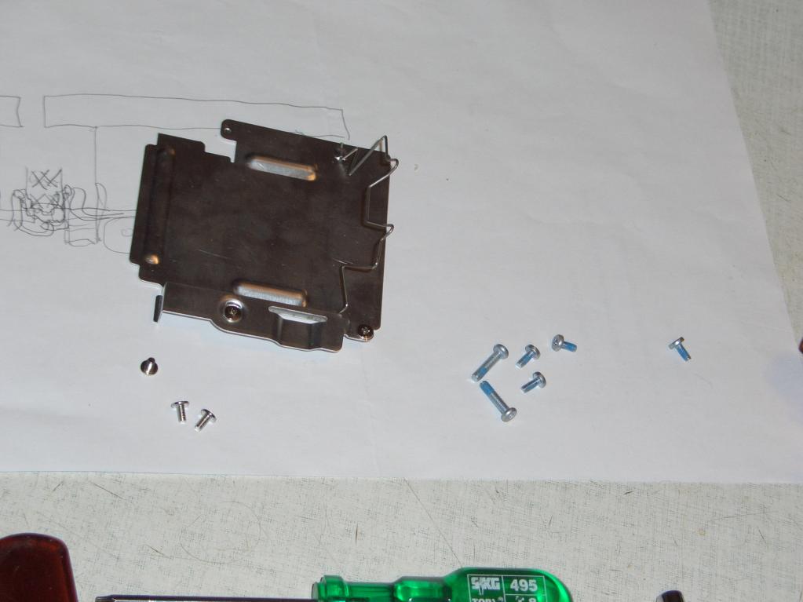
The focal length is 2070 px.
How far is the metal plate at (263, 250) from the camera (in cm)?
61.3
